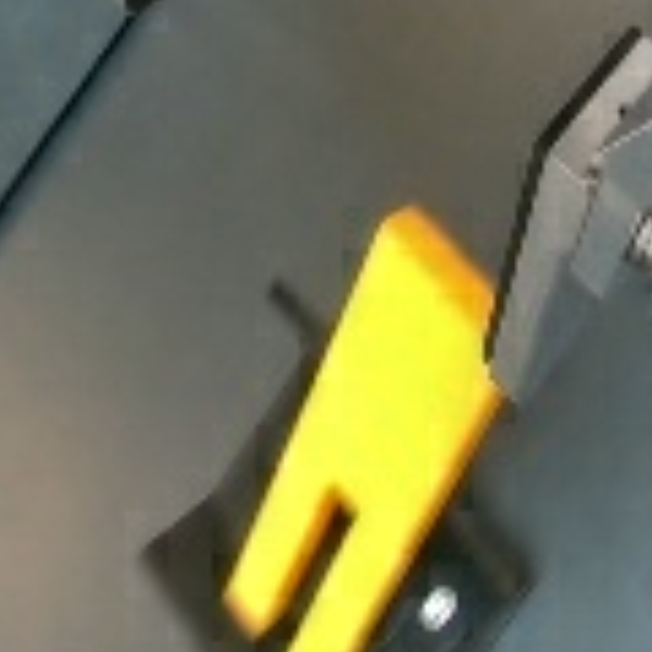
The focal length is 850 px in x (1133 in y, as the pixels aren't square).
Tell me the distance between pixel column 78, row 589 and pixel column 578, row 431. In cm, please. 23.2 centimeters
Pixel column 578, row 431 vs pixel column 426, row 290: is the first one nearer the camera? Write 1 for yes and 0 for no. 0
Using depth, how far is pixel column 306, row 421 from pixel column 192, row 464 (cm)? 10.4 centimeters
Less than 25 centimeters from the camera: is that where pixel column 78, row 589 is? Write 1 for yes and 0 for no. 0
